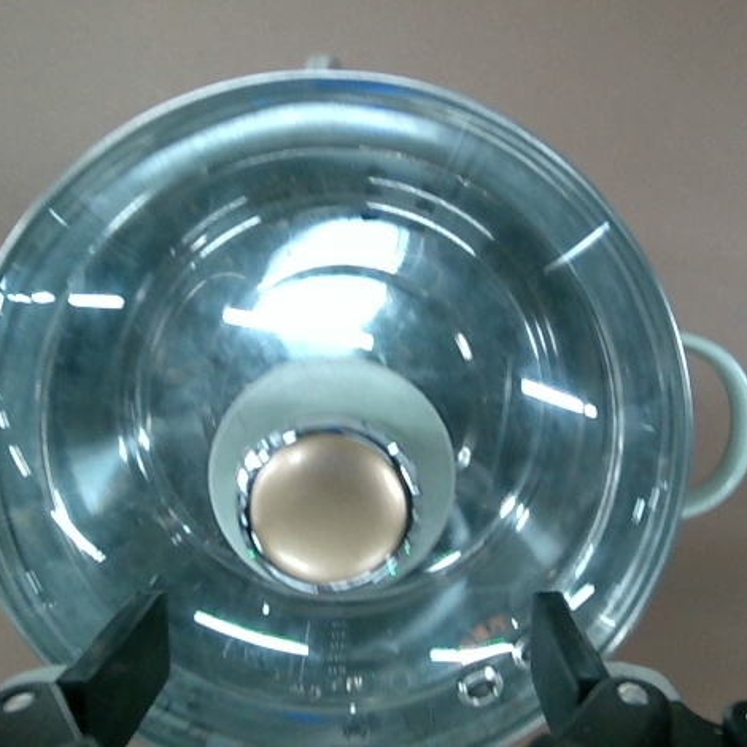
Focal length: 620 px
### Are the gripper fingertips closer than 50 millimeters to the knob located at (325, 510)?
Yes

